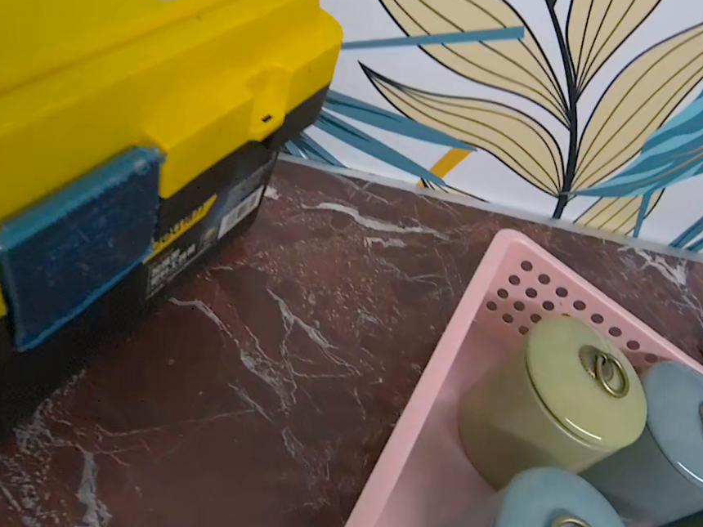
Prompt: How big is the yellow-green canister at (555, 409) along its longest side? Tell me briefly.
Response: End to end, the yellow-green canister at (555, 409) spans about 10.9 centimeters.

